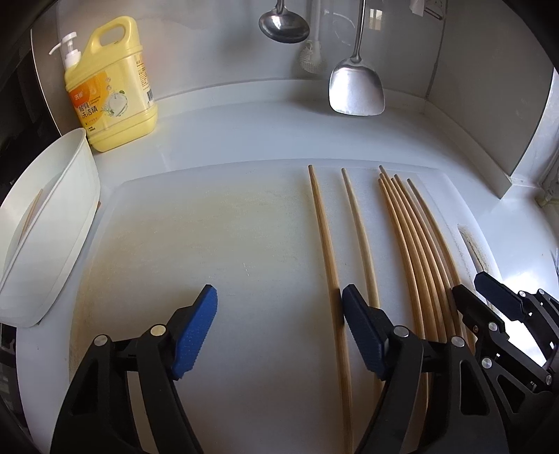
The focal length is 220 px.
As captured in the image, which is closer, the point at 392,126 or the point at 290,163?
the point at 290,163

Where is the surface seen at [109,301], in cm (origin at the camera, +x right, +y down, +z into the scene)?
(-12.6, 5.1, 11.6)

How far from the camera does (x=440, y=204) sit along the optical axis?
17.1 centimetres

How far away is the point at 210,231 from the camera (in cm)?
15.1

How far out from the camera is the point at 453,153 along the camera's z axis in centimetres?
26.1

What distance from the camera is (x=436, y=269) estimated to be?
125 mm

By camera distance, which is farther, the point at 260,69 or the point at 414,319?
the point at 260,69

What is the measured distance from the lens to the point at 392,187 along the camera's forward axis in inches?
6.80

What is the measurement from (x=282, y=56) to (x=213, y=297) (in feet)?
1.206

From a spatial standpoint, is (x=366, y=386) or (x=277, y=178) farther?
(x=277, y=178)

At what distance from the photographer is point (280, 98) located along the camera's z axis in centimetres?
32.2

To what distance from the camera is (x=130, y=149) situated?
0.831 ft

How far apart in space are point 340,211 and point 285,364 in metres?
0.115

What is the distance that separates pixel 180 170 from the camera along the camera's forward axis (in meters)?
0.195

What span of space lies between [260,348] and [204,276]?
58mm

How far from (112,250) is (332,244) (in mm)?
178

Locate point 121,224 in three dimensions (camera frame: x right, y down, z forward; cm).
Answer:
(-14.4, -0.8, 15.6)

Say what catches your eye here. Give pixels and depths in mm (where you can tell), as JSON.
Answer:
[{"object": "white bin", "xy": [45, 223]}, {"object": "ladle", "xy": [283, 24]}, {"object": "white cutting board", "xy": [209, 244], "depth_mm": 145}, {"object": "yellow dish-soap jug", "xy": [108, 87]}, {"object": "metal spatula", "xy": [356, 87], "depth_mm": 251}]
